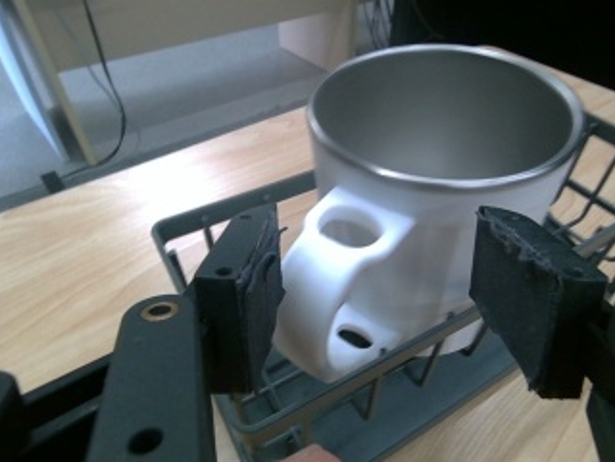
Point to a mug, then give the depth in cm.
<429, 183>, 11.0 centimetres
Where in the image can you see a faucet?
No faucet in view
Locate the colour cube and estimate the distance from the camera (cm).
Not in the image
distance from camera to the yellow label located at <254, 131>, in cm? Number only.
Not in this picture
